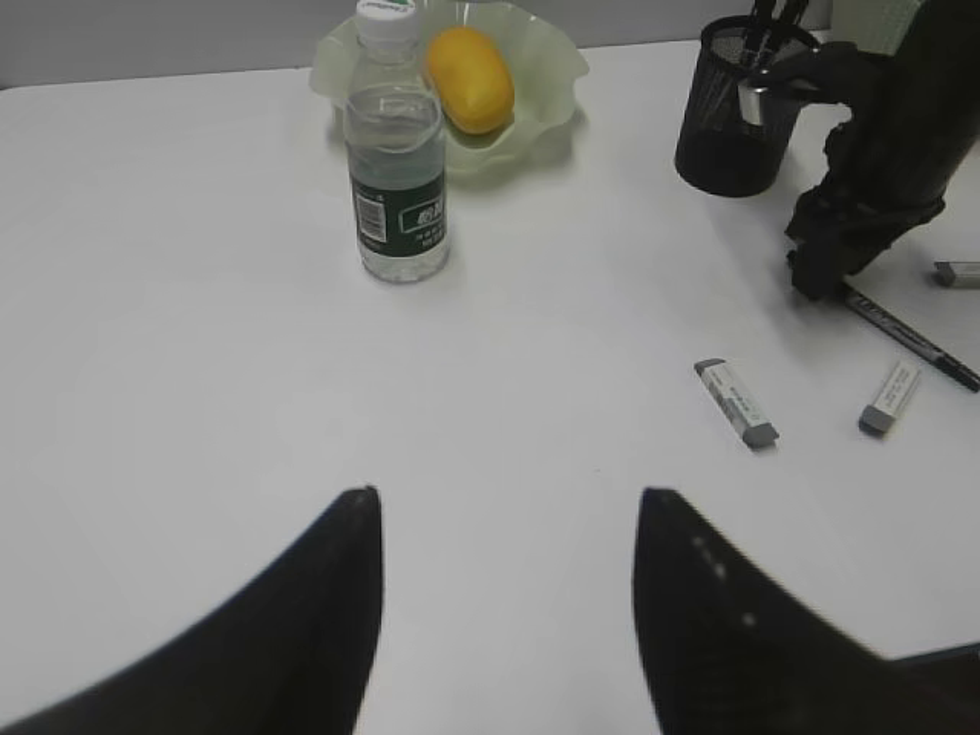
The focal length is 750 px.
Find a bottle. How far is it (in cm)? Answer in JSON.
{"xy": [392, 118], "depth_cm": 40.8}
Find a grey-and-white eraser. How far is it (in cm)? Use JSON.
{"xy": [720, 378], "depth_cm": 43.3}
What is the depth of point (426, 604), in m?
0.348
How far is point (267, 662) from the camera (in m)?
0.072
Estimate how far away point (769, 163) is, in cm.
55.2
